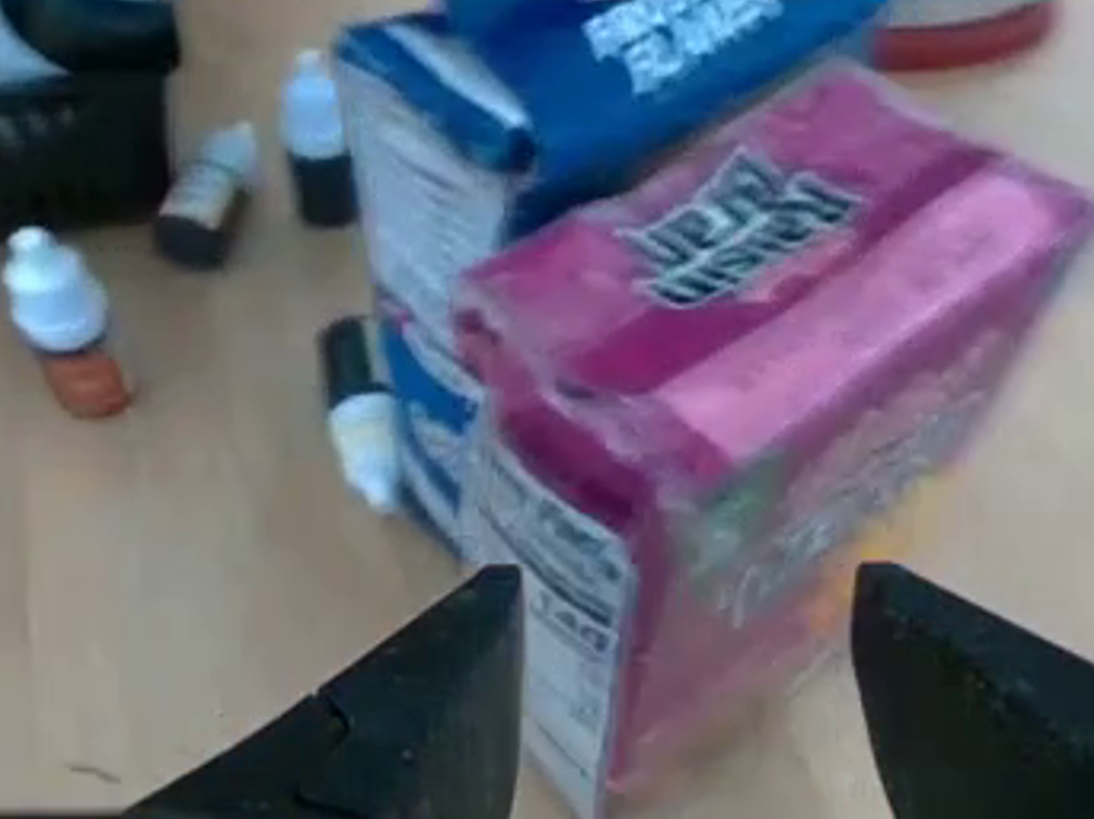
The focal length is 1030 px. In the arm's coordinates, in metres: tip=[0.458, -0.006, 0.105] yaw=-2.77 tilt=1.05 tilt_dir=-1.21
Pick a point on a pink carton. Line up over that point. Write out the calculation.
Pink carton: pixel (773, 358)
Going straight down, the gripper lands at: (678, 625)
Error right in the picture ≈ 0.010 m
Error up in the picture ≈ 0.022 m
Picture right, in the arm's axes = (cos(yaw), sin(yaw)) = (cos(-2.77), sin(-2.77)) = (-0.932, -0.363)
Picture up, in the arm's axes = (-sin(yaw), cos(yaw)) = (0.363, -0.932)
Move = error right × picture right + error up × picture up = 0.010 × (-0.932, -0.363) + 0.022 × (0.363, -0.932) = (-0.001, -0.024) m
New position = tip + move = (0.458, -0.006) + (-0.001, -0.024) = (0.457, -0.030) m
Length of the move = √((-0.001)² + (-0.024)²) = 0.024 m
Lined up to begin with (within 0.02 m)? 0.024 ≥ 0.02, so no
